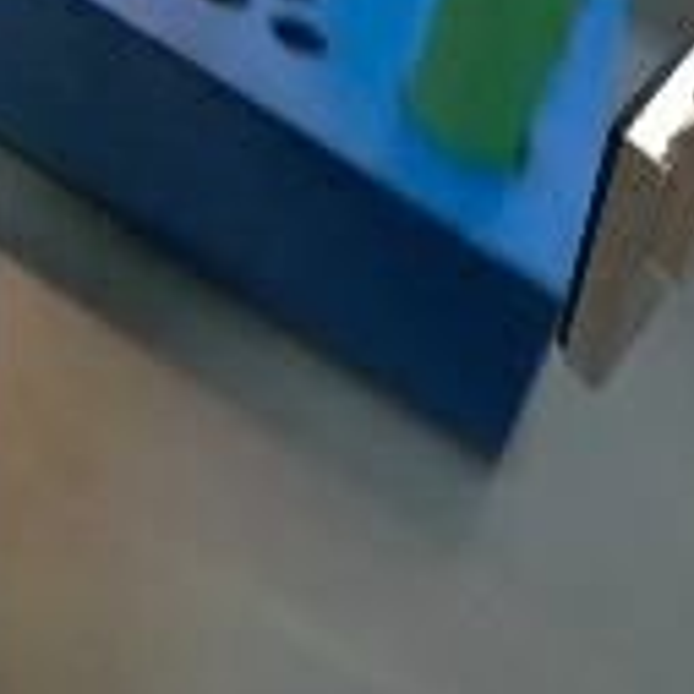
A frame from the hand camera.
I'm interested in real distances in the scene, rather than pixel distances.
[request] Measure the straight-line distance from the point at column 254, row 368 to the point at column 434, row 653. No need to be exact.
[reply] Just about 8 centimetres.
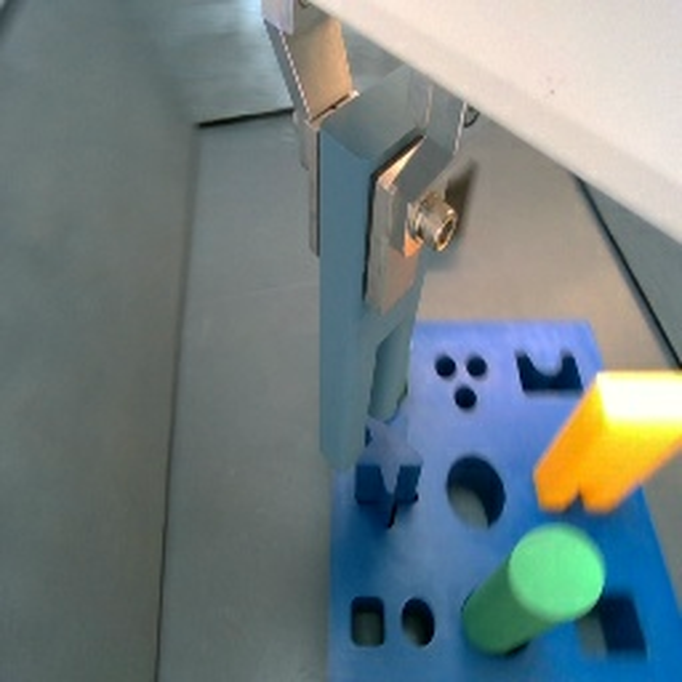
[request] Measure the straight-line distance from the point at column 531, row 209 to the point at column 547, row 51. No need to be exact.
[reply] Just about 50 centimetres.
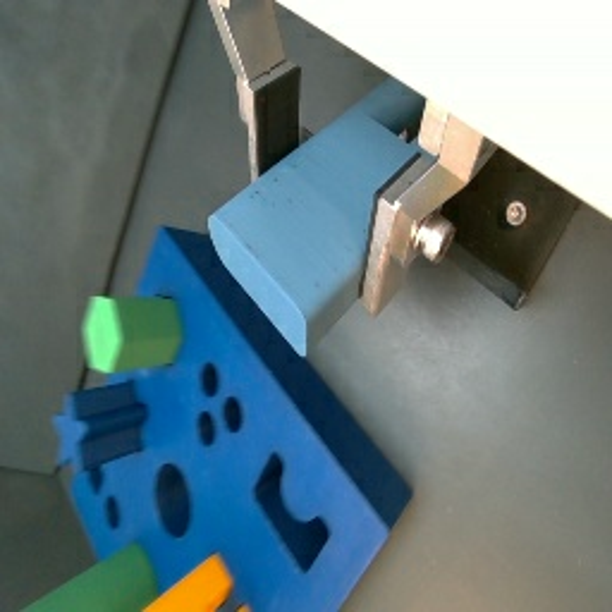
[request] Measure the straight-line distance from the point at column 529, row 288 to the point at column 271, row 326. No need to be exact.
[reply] Just about 17 centimetres.
